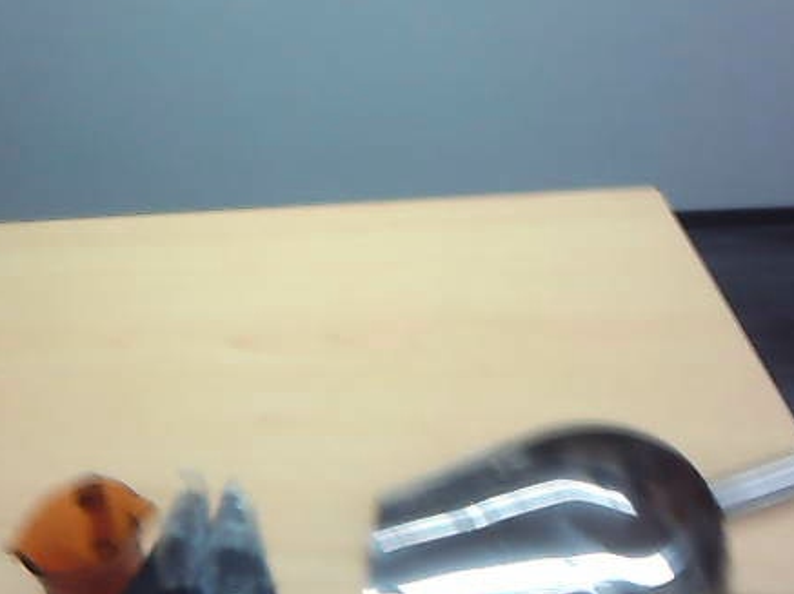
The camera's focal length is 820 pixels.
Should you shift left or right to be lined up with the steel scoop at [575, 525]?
Looks like right.
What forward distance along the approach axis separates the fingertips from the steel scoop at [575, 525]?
Around 20.2 cm forward.
